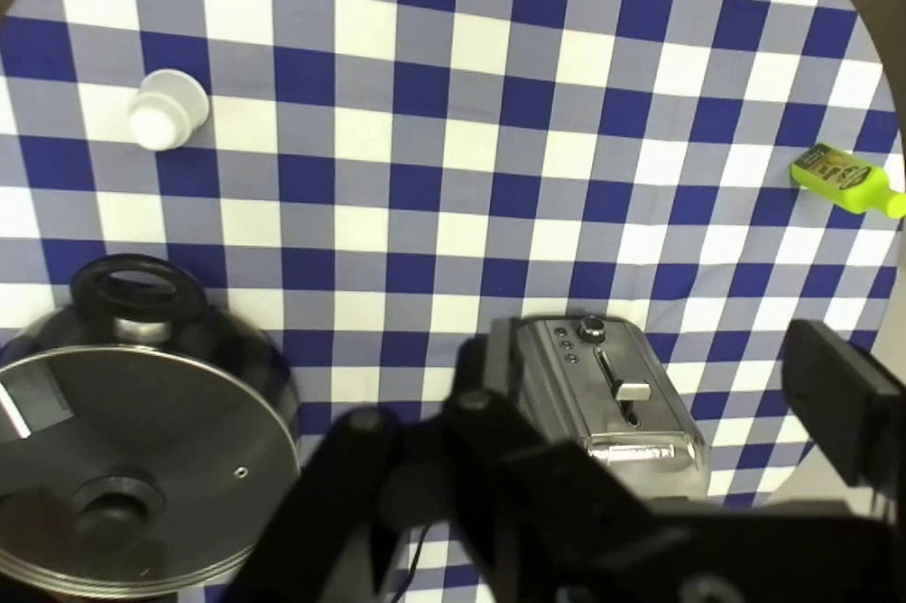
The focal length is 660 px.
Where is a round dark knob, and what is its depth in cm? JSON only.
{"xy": [113, 518], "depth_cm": 47.1}
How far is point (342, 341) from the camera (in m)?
0.608
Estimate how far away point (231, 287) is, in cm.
56.3
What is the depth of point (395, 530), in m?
0.113
